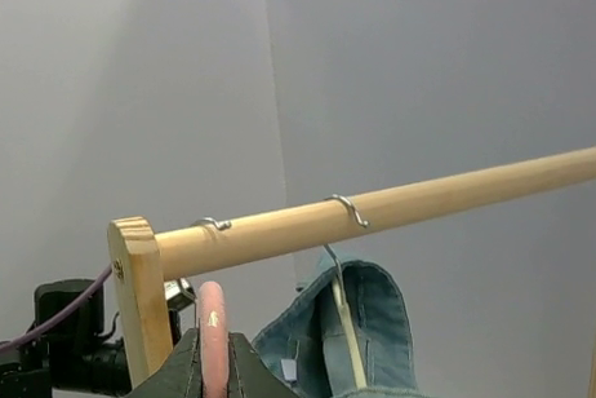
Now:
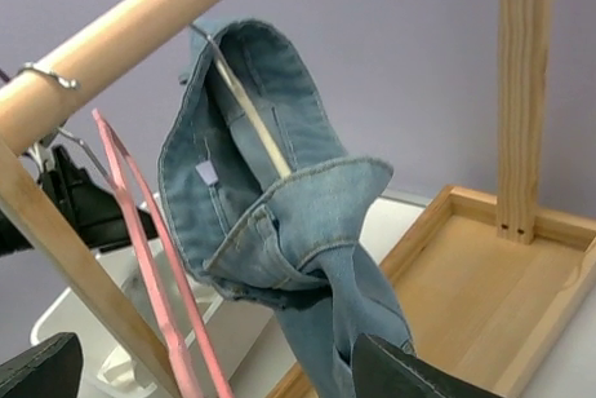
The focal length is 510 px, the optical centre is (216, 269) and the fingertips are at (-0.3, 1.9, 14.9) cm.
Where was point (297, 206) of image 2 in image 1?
out of view
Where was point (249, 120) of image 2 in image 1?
[345, 339]
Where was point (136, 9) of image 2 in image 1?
[292, 217]
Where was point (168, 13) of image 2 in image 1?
[314, 229]
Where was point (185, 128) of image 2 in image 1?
[285, 325]
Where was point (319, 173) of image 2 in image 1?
[393, 395]
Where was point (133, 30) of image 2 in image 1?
[285, 230]
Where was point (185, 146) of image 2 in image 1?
[279, 340]
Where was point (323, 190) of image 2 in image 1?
out of view
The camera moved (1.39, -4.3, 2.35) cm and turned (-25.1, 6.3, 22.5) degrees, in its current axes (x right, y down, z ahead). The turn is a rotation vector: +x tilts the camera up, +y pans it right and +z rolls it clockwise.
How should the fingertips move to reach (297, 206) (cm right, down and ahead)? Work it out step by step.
In image 1: out of view, so can't triangulate
Depth ≈ 26.5 cm
Right of the camera = (x - centre x) · depth / focal length = (297 - 216) · 26.5 / 510 = 4.2 cm
Down from the camera = (y - centre y) · depth / focal length = (206 - 269) · 26.5 / 510 = -3.3 cm
Offset = (right, down, depth) - fingertips = (4.2, -3.3, 26.5) - (-0.3, 1.9, 14.9) = (4.5, -5.2, 11.6) cm
Would closing now pinch that exact spot? no
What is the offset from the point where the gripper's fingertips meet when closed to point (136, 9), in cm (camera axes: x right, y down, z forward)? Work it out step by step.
In image 1: (292, 217)
Lens distortion: small
With the camera's turn undone = (292, 217) rotated by (25.1, -6.3, -22.5) degrees = (165, -48)
Shift in y = -48 - 9 = -57 px
Pixels from centre = -48 - 269 = -317 px
Depth = (focal length · move down - pixels from centre · move ahead) / shift = (510 · (-4.3) - (-317) · 2.35) / (-57) = (-2193 - (-744.95)) / (-57) = -1448.05 / (-57) = 25.4 cm
Right of the camera = (x - centre x) · depth / focal length = (136 - 216) · 25.4 / 510 = -4.0 cm
Down from the camera = (y - centre y) · depth / focal length = (9 - 269) · 25.4 / 510 = -12.9 cm
Offset = (right, down, depth) - fingertips = (-4.0, -12.9, 25.4) - (-0.3, 1.9, 14.9) = (-3.7, -14.8, 10.5) cm
Would closing now pinch that exact spot? no
